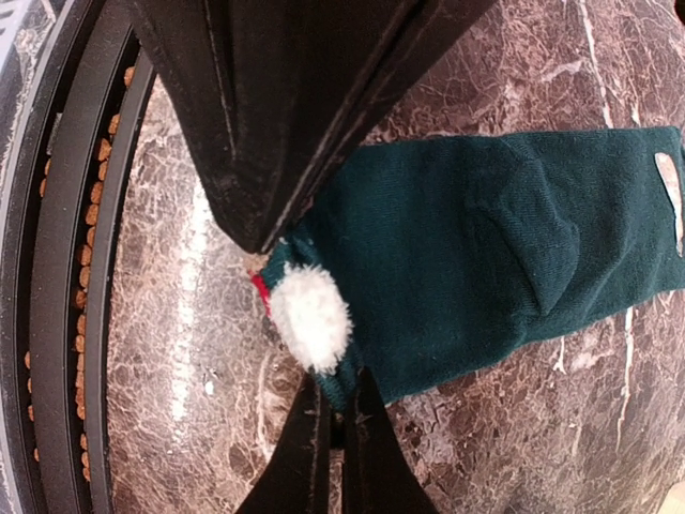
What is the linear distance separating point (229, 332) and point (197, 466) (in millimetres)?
57

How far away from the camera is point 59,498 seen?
0.373 feet

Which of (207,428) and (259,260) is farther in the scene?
(207,428)

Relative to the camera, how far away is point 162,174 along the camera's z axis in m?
0.118

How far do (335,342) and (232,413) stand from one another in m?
0.074

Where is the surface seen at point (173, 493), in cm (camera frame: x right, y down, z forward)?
(-6.4, 9.5, 11.8)

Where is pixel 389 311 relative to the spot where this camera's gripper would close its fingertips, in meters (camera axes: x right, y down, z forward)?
(0.017, -0.013, 0.037)

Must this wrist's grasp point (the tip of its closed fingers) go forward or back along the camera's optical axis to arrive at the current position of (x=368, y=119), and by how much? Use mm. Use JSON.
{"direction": "back", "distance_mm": 23}

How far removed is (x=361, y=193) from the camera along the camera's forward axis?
0.116 m

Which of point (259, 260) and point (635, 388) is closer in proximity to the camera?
point (259, 260)

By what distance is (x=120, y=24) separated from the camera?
0.114 m

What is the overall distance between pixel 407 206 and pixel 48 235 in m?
0.135

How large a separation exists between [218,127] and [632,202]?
162mm

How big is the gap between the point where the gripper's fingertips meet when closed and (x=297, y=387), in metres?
0.046

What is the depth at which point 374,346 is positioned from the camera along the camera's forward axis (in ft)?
0.382

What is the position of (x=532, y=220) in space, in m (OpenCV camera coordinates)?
(0.066, -0.012, 0.108)

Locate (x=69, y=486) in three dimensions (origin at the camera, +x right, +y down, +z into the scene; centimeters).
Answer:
(-11.9, 10.4, 11.4)

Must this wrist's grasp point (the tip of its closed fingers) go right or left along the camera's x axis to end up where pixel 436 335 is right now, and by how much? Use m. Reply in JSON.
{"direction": "right", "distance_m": 0.034}

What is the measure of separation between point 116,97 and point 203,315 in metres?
0.094

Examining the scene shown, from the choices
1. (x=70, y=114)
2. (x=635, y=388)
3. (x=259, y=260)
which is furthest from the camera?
(x=635, y=388)

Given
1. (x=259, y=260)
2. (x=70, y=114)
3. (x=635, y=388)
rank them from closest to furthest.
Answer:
1. (x=259, y=260)
2. (x=70, y=114)
3. (x=635, y=388)

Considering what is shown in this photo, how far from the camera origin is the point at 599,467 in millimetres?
134

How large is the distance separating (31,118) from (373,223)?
14.8 centimetres

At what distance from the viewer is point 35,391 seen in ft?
0.371

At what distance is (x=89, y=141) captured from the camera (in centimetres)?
11.5

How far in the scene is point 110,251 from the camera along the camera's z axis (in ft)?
0.382
